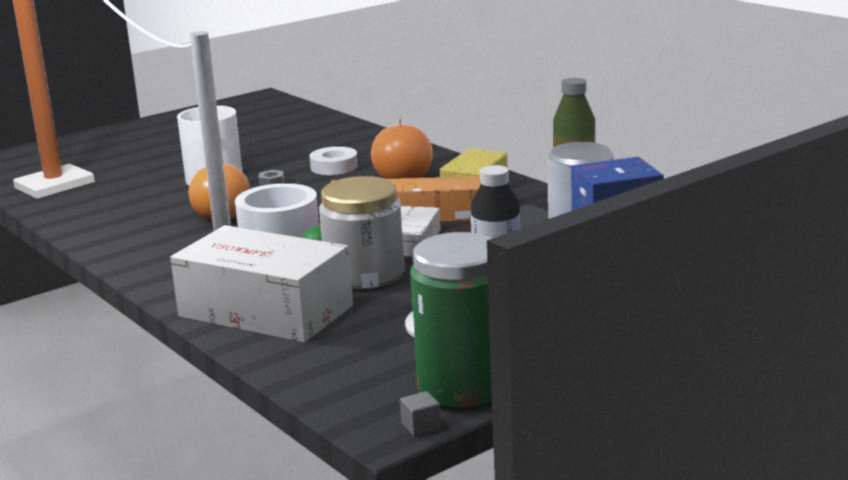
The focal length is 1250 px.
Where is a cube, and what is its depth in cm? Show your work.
Location: (420, 413)
Endpoints: (415, 394), (425, 432)
Size in pixels = sqrt((425 - 415)^2 + (432 - 394)^2) = 39 px
Actual size: about 3.4 cm
Distance = focal length * actual size / size in pixels = 1250 * 3.4 / 39 = 109.0 cm
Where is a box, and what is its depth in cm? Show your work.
Location: (263, 282)
Endpoints: (172, 269), (352, 298)
Size in pixels = sqrt((352 - 172)^2 + (298 - 269)^2) = 182 px
Actual size: about 18.7 cm
Distance = focal length * actual size / size in pixels = 1250 * 18.7 / 182 = 128.4 cm
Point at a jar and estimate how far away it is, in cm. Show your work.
Location: (365, 228)
Endpoints: (357, 177), (366, 290)
Size in pixels = sqrt((366 - 357)^2 + (290 - 177)^2) = 113 px
Actual size: about 12.4 cm
Distance = focal length * actual size / size in pixels = 1250 * 12.4 / 113 = 137.2 cm
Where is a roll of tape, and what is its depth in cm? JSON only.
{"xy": [278, 218], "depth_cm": 145.9}
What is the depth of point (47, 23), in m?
3.194
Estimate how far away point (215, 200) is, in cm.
140.3
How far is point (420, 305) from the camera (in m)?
1.078
